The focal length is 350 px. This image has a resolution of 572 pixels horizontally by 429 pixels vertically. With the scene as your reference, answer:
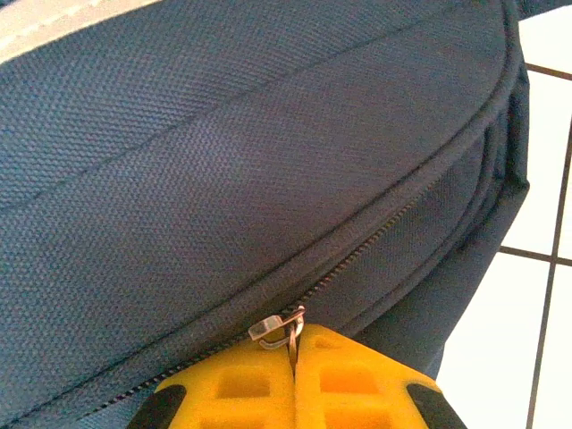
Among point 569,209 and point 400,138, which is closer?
point 400,138

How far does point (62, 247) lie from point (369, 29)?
3.40 inches

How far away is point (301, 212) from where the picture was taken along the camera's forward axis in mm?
84

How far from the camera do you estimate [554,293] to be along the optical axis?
18.6 centimetres

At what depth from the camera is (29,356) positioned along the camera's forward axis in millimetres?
63

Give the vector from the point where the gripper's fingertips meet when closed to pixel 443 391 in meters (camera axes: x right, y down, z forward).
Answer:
(0.078, 0.053, 0.085)

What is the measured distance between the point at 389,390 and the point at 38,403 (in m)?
0.06

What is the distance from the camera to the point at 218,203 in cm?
7.6

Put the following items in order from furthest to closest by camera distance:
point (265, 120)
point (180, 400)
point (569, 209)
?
1. point (569, 209)
2. point (265, 120)
3. point (180, 400)

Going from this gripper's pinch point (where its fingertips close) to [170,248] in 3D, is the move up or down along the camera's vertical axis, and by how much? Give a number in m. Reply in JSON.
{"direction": "up", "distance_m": 0.028}

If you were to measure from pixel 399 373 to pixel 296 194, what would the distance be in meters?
0.04

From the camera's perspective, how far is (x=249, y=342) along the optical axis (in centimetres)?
8.1

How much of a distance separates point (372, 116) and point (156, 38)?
0.174 ft

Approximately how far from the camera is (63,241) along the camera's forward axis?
66mm

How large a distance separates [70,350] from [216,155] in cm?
4.7

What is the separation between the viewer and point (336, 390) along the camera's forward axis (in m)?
0.07

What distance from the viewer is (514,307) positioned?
0.18 metres

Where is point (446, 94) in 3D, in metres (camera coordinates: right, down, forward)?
(0.046, -0.036, 0.101)

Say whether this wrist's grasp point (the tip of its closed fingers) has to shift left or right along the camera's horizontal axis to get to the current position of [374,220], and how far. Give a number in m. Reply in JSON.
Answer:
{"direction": "right", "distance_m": 0.021}

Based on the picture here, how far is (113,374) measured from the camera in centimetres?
6.9

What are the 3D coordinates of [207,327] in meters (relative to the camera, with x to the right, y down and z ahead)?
(-0.017, 0.023, 0.075)

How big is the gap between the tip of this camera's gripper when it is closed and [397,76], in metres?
0.08

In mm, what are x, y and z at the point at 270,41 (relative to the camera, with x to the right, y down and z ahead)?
(-3, -40, 79)

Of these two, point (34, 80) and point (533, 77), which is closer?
point (34, 80)

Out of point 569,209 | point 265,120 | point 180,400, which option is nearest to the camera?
point 180,400

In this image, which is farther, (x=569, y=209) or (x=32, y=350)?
(x=569, y=209)
